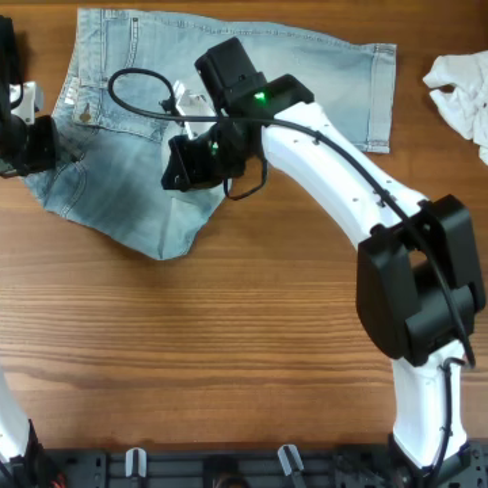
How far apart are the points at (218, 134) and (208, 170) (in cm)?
4.9
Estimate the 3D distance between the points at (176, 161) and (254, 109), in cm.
21.9
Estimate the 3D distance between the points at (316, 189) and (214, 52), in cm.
21.1
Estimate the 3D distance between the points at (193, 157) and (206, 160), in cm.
1.9
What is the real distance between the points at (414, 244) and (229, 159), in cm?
27.4
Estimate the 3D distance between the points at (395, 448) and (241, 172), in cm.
38.5
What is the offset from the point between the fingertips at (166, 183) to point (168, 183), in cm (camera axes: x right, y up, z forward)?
0.4, -0.1, -1.2
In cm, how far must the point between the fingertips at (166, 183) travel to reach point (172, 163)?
4.5
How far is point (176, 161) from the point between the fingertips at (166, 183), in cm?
4.9
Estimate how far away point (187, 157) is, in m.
0.765
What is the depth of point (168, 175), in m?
0.847
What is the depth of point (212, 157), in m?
0.755
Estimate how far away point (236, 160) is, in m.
0.746
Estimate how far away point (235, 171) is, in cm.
81.3
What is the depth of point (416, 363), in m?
0.541
